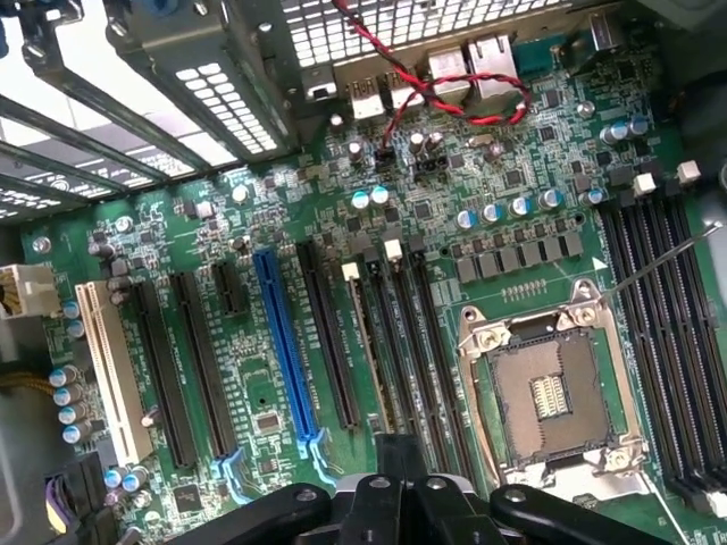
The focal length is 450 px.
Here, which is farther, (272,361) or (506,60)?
(272,361)

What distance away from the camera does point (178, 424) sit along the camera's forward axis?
21.0 centimetres

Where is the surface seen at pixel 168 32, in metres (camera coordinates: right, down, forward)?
(-0.046, -0.059, 0.106)

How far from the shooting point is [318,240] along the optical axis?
0.217 m

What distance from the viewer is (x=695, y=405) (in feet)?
0.692

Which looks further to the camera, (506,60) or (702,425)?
(702,425)

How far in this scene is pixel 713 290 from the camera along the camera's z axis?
214 millimetres

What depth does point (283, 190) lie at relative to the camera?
0.217m

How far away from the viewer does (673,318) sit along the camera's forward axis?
0.212 m

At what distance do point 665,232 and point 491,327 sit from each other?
9.4 cm

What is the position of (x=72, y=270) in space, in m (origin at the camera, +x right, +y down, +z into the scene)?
(-0.143, -0.003, 0.218)

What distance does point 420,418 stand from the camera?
21.6cm

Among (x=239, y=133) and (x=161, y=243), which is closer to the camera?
(x=239, y=133)

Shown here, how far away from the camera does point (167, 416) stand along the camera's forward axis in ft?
0.687

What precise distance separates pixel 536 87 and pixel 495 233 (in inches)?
2.88

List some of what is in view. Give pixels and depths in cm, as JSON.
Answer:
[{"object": "ram", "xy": [373, 354], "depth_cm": 21.4}]

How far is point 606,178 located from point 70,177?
0.239m

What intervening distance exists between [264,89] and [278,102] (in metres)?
0.029
